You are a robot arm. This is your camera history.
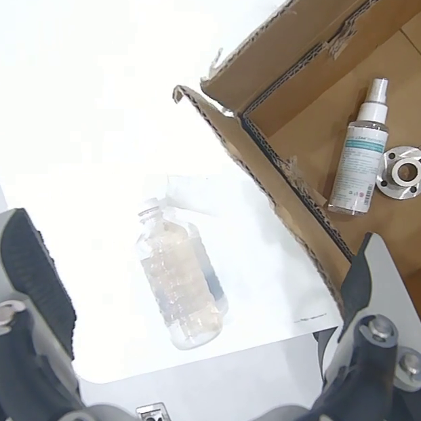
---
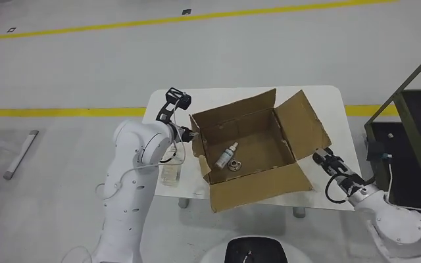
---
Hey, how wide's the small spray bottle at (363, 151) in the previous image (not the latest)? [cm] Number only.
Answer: 3.9
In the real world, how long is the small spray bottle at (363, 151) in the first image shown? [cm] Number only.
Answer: 14.1
